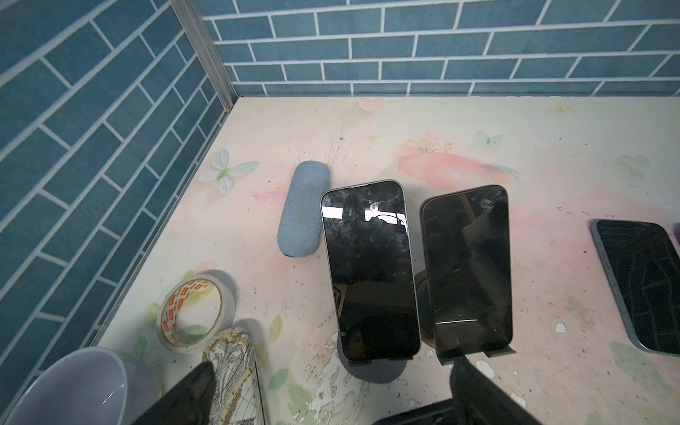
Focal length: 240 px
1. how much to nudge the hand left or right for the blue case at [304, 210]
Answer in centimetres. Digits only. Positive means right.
-3.5
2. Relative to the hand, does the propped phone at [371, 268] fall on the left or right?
right
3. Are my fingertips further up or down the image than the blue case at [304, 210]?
down
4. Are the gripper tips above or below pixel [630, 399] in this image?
above
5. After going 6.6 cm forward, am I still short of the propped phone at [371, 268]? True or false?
true
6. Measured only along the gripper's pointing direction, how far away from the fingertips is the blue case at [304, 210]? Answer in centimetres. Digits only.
26.4
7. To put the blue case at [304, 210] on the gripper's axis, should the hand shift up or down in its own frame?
down
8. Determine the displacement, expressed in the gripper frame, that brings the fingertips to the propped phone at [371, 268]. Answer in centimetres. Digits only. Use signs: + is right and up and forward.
(3.7, -3.1, 10.9)
